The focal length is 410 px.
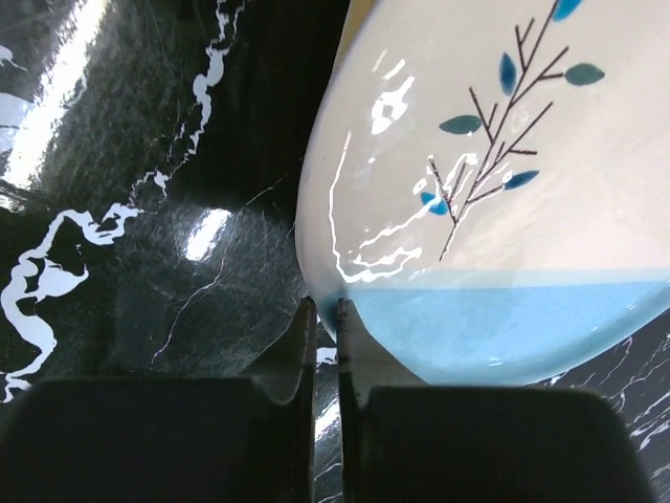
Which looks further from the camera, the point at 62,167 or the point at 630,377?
the point at 630,377

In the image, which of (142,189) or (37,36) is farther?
(142,189)

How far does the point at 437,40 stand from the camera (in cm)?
10.2

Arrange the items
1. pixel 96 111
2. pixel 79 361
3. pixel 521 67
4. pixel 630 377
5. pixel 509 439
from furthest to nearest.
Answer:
pixel 630 377, pixel 79 361, pixel 96 111, pixel 521 67, pixel 509 439

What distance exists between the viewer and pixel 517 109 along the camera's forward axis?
119mm

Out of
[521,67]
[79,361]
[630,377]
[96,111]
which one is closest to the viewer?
[521,67]

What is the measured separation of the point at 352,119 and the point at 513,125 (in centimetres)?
5.0

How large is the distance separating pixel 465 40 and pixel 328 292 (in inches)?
3.45

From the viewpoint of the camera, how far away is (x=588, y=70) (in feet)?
0.39

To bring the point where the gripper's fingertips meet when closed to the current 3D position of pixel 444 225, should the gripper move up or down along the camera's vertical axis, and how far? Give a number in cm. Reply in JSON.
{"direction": "up", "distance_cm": 2.9}

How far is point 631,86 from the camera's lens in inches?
4.95

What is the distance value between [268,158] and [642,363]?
1.251 feet

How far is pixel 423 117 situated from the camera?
114 millimetres

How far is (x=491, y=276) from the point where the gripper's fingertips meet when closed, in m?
0.07

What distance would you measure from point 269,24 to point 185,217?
77 millimetres

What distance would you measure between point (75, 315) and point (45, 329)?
13mm

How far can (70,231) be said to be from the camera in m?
0.15

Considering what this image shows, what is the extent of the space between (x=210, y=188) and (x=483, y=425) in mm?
146

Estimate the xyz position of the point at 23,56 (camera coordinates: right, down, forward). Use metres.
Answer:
(-0.093, -0.059, 0.120)

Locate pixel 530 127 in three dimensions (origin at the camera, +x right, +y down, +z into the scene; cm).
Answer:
(5.9, -3.9, 12.4)

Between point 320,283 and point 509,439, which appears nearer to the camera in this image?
point 509,439

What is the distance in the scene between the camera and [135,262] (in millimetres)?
166

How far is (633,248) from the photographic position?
0.570ft

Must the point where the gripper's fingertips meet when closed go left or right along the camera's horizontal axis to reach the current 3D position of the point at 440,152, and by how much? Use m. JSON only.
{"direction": "right", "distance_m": 0.033}

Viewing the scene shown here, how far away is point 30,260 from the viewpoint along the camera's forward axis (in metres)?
0.15

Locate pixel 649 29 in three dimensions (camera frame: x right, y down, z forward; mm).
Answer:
(90, -65, 116)

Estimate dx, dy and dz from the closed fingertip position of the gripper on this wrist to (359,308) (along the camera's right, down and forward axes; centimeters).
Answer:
(1.1, 0.1, 0.4)
